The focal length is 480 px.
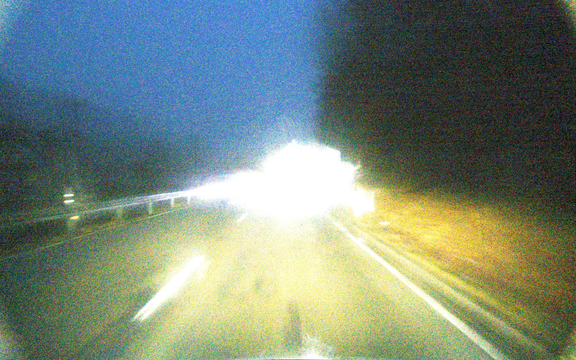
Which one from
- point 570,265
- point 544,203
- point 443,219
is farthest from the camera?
point 443,219

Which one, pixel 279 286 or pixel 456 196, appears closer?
pixel 279 286

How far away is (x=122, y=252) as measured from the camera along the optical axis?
9694mm

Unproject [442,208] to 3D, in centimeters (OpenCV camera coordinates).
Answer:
(406, 82, 1316)

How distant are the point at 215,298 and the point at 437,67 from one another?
47.3ft

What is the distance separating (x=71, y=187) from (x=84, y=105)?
46.9 feet

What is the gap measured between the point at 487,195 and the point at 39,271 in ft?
32.1

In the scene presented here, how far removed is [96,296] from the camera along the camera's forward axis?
6208 mm

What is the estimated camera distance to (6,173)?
37.6 meters

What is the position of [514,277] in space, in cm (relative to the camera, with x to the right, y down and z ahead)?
(307, 133, 670)

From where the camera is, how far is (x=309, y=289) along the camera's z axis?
6.51m

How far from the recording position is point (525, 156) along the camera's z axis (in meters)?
11.8

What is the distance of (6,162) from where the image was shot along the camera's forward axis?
38142 millimetres

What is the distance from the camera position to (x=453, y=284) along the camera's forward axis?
6636 millimetres

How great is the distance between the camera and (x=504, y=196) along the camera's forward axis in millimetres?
10713

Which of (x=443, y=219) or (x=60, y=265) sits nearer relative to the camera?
(x=60, y=265)

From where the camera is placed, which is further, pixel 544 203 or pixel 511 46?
pixel 511 46

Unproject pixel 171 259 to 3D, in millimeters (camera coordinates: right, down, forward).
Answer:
(-2228, 1440, 8893)

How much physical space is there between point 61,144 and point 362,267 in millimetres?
46934

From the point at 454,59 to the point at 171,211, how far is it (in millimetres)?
13431

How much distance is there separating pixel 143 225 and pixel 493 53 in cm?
1184

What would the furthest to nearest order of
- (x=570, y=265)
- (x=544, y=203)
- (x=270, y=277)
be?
(x=544, y=203) → (x=270, y=277) → (x=570, y=265)

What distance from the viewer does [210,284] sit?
6.87m
